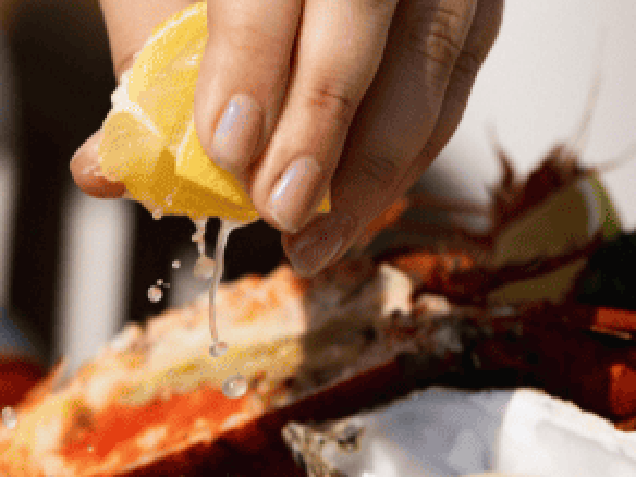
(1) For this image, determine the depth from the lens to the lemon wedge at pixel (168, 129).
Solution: Approximately 339 mm
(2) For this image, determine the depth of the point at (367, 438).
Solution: Approximately 402 mm
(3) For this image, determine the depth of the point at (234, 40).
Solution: Approximately 327 mm
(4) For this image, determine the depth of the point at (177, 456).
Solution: Approximately 415 mm
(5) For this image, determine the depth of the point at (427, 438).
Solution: Approximately 410 mm
